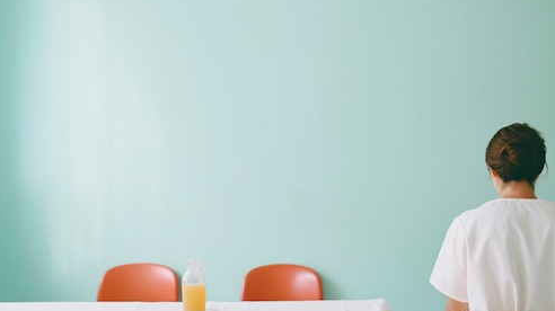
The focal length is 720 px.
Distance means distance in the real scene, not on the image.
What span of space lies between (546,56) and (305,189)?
53.1 inches

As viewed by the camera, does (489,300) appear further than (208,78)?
No

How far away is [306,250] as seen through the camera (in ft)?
11.8

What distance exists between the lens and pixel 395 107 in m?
3.55

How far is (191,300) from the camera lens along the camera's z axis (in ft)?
8.35

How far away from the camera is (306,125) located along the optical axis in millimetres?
3582

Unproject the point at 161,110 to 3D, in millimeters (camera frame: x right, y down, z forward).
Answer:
(-574, -221, 3616)

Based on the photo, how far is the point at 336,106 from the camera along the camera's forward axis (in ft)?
11.7

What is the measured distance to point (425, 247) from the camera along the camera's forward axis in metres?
3.56

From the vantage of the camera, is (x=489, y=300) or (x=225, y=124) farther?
(x=225, y=124)

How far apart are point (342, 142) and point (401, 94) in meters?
0.37

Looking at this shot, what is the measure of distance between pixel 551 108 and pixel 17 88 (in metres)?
2.65

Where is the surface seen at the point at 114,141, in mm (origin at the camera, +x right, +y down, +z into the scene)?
(-812, -70, 3636)

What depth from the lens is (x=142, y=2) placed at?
3617 mm

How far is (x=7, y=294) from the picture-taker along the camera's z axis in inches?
146

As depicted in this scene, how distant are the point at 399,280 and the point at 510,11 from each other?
56.0 inches

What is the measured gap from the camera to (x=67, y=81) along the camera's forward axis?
3.65 metres

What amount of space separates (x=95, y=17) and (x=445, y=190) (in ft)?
6.36

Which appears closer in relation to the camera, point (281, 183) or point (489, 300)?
point (489, 300)

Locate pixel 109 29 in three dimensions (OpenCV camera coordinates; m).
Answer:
(-0.83, -0.63, 3.64)

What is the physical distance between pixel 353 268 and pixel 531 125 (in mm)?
1122
